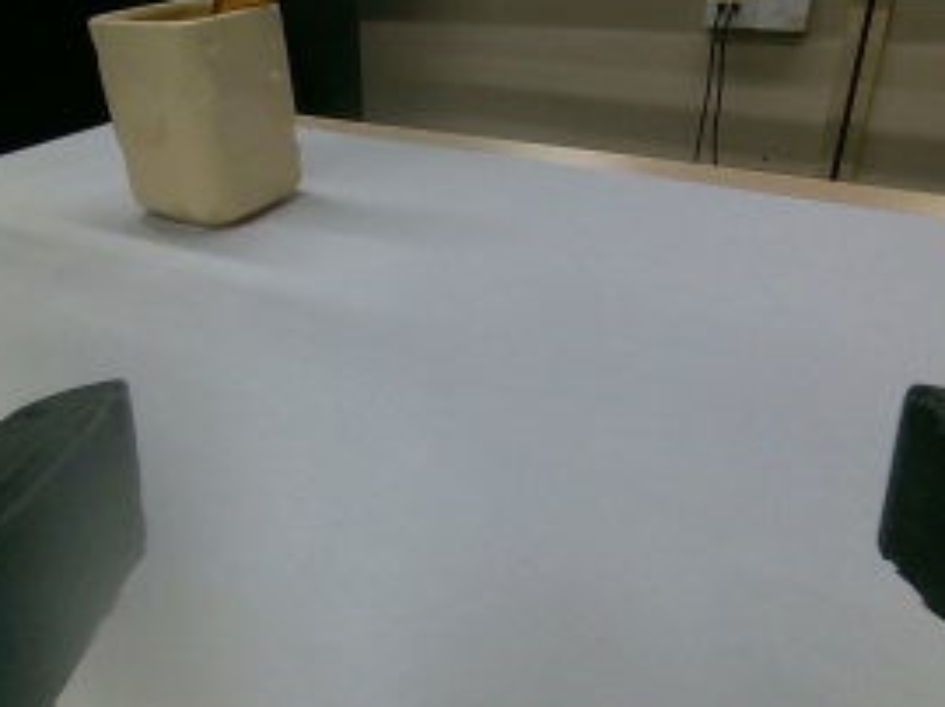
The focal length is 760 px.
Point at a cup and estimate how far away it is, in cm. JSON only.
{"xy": [197, 71], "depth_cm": 37.6}
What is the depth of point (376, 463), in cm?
24.1
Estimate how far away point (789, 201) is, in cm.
41.2
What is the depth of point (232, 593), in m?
0.199
